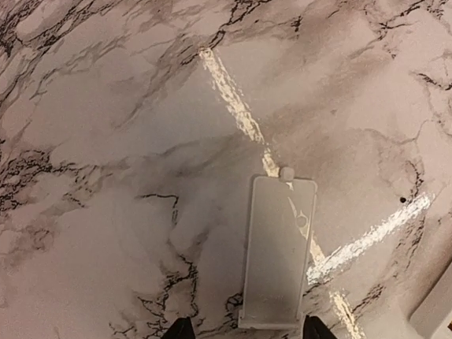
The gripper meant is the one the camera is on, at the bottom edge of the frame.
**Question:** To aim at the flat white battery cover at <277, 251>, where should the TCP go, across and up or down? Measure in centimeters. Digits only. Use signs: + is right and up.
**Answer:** [1.1, 2.5]

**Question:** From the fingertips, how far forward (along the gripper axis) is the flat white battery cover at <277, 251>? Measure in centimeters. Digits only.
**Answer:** 1.9

